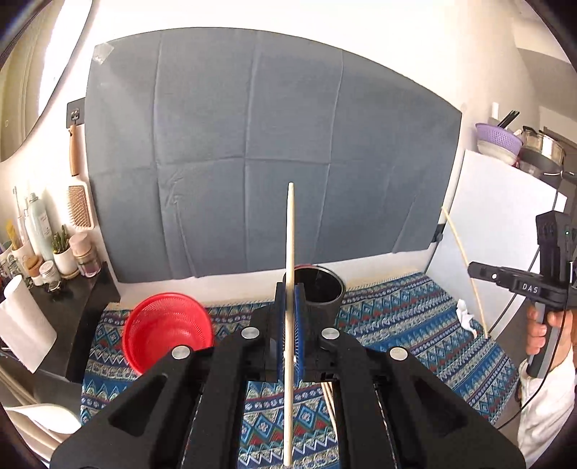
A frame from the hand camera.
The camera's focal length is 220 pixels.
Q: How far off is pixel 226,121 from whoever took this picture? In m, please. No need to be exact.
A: ~0.41 metres
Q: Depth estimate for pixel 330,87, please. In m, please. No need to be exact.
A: ~0.43 metres
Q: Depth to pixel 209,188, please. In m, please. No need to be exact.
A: ~0.46 metres
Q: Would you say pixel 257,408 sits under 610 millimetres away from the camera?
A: yes
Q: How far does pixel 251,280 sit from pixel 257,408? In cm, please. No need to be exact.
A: ~37 centimetres
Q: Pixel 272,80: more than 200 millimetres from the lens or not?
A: yes
